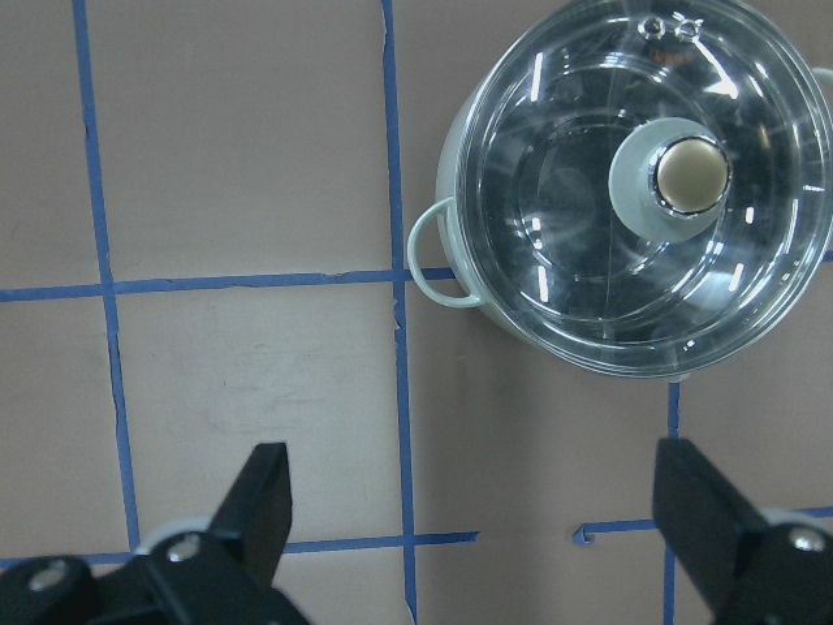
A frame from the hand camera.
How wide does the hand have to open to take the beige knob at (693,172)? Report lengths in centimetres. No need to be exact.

I'd estimate 4 centimetres.

